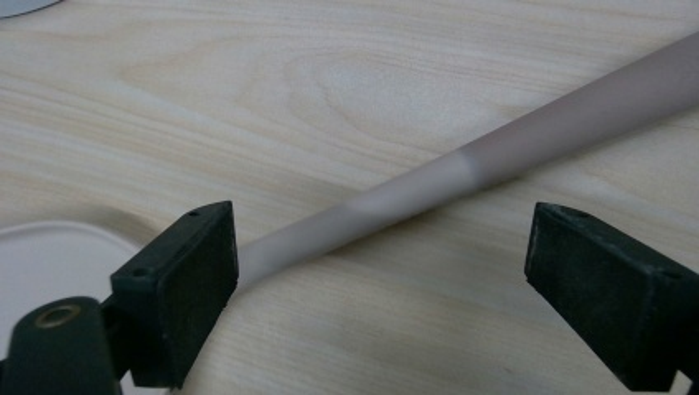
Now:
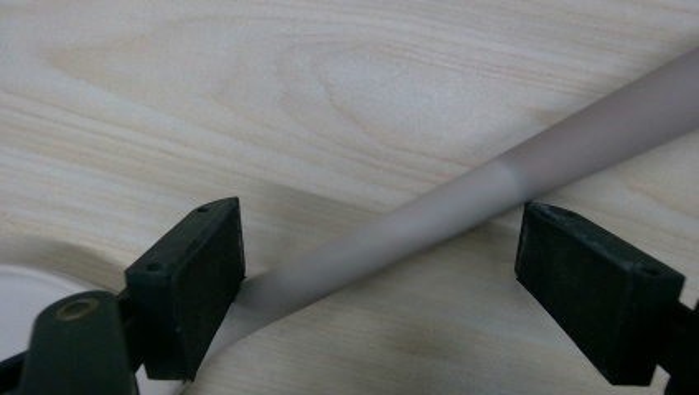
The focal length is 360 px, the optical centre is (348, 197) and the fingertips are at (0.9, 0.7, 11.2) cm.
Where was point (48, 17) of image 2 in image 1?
[119, 42]
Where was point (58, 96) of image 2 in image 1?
[122, 100]
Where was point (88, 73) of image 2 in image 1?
[144, 83]
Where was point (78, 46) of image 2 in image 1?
[138, 63]
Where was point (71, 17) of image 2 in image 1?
[135, 41]
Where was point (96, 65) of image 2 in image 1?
[150, 76]
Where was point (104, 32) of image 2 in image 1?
[157, 51]
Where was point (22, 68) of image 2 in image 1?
[99, 80]
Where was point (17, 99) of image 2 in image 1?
[94, 103]
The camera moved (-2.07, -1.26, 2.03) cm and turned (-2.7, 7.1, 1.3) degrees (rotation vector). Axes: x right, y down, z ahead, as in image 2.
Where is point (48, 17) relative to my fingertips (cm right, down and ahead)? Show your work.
Match in image 1: (119, 42)
Lens distortion: small
Corrected for the turn = (119, 42) rotated by (2.7, -7.1, -1.3) degrees = (40, 12)
Parallax in x = 40 - 48 = -8 px, too small to triangulate
Estimated depth ~ 11.9 cm
Right of the camera = (x - centre x) * depth / focal length = (48 - 348) * 11.9 / 360 = -9.9 cm
Down from the camera = (y - centre y) * depth / focal length = (17 - 197) * 11.9 / 360 = -6.0 cm
From the fingertips = (right, down, depth) - fingertips = (-9.9, -6.0, 11.9) - (0.9, 0.7, 11.2) = (-10.8, -6.7, 0.7) cm
Between the fingers? no
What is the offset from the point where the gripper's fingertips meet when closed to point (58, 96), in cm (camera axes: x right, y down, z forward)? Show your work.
Match in image 1: (122, 100)
Lens distortion: small
Corrected for the turn = (122, 100) rotated by (2.7, -7.1, -1.3) degrees = (47, 78)
Parallax in y = 78 - 96 = -18 px
Pixels from centre = 78 - 197 = -119 px
Depth = (focal length * move down - pixels from centre * move ahead) / parallax = (360 * (-1.26) - (-119) * 2.03) / (-18) = (-453.6 - (-241.57)) / (-18) = -212.03 / (-18) = 11.8 cm
Right of the camera = (x - centre x) * depth / focal length = (58 - 348) * 11.8 / 360 = -9.5 cm
Down from the camera = (y - centre y) * depth / focal length = (96 - 197) * 11.8 / 360 = -3.3 cm
From the fingertips = (right, down, depth) - fingertips = (-9.5, -3.3, 11.8) - (0.9, 0.7, 11.2) = (-10.4, -4.0, 0.6) cm
Between the fingers? no
